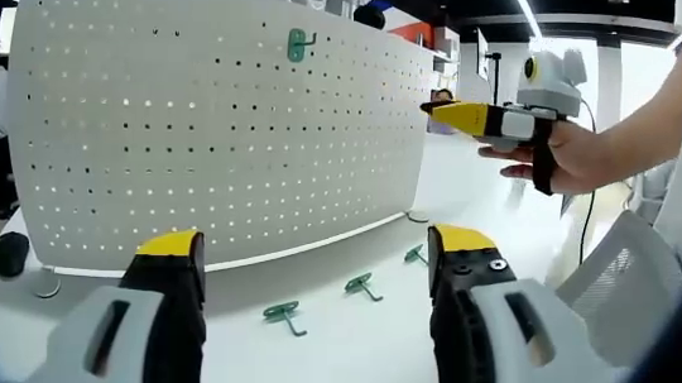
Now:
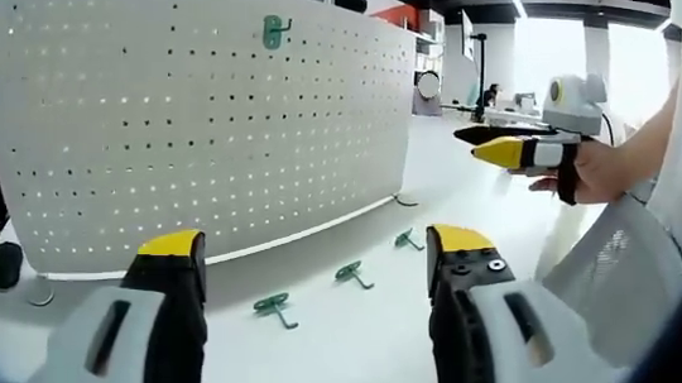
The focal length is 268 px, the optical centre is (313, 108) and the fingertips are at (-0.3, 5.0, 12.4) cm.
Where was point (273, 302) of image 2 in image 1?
[283, 309]
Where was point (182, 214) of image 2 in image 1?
[198, 218]
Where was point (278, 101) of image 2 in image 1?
[299, 114]
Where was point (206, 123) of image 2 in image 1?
[228, 130]
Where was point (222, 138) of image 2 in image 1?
[243, 146]
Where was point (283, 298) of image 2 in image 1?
[293, 306]
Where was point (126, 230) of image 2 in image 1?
[140, 231]
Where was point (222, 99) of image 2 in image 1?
[245, 108]
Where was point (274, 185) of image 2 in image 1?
[291, 195]
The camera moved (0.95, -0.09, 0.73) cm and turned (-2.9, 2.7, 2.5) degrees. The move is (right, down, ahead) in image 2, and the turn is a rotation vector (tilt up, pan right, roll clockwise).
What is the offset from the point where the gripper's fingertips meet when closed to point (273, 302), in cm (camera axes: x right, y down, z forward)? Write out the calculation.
In image 1: (283, 309)
Lens distortion: too large to triangulate
Depth ≈ 24.4 cm
Right of the camera ≈ -4.5 cm
Down from the camera ≈ 22.1 cm
From the fingertips = (right, down, depth) - fingertips = (-4.5, 22.1, 24.4) - (-0.3, 5.0, 12.4) = (-4.2, 17.1, 12.0) cm
Would the fingertips close on that exact spot? no
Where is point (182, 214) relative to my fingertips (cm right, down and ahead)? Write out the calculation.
In image 1: (198, 218)
Lens distortion: too large to triangulate
Depth ≈ 28.5 cm
Right of the camera ≈ -16.3 cm
Down from the camera ≈ 13.1 cm
From the fingertips = (right, down, depth) - fingertips = (-16.3, 13.1, 28.5) - (-0.3, 5.0, 12.4) = (-16.0, 8.1, 16.1) cm
Would the fingertips close on that exact spot? no
